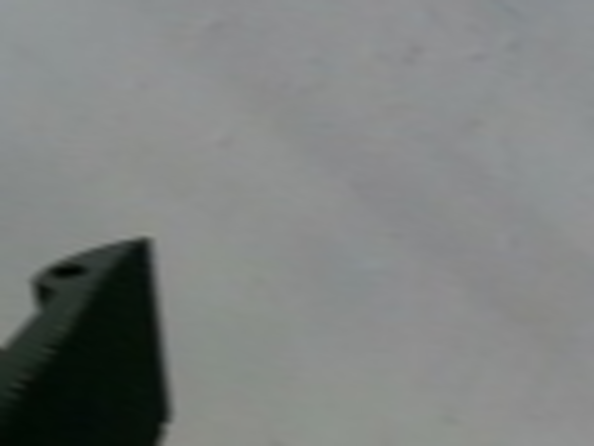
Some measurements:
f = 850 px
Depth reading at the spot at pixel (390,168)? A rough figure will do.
255 millimeters

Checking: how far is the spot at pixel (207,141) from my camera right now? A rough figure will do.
255 millimeters

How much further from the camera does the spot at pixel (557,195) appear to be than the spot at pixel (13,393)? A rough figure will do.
184 millimeters

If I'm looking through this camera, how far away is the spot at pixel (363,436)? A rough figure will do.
262 millimeters

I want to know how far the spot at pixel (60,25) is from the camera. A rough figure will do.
254 millimeters

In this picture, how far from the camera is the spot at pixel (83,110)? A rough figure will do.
256 millimeters

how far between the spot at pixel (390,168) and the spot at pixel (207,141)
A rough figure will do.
55 millimeters

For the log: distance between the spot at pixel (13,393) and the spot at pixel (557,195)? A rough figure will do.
212 millimeters

